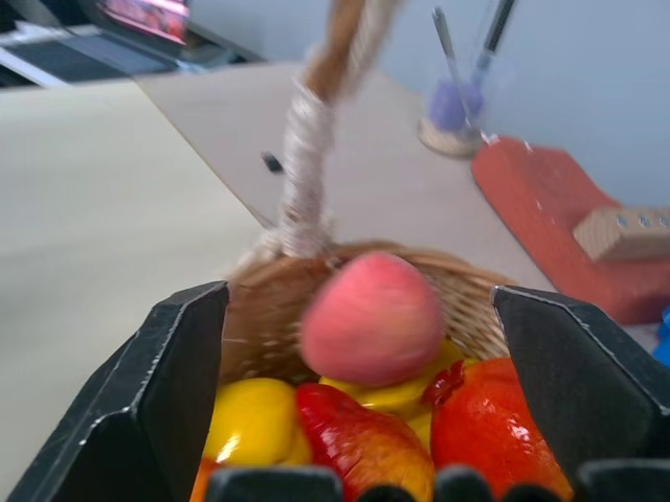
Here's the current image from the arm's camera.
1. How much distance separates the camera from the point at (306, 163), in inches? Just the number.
6.4
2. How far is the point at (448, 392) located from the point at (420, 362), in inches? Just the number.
0.7
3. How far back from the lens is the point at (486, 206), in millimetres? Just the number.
460
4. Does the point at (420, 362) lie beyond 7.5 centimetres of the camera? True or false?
true
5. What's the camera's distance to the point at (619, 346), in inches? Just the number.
2.6
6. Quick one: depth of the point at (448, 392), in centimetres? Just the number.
17.5
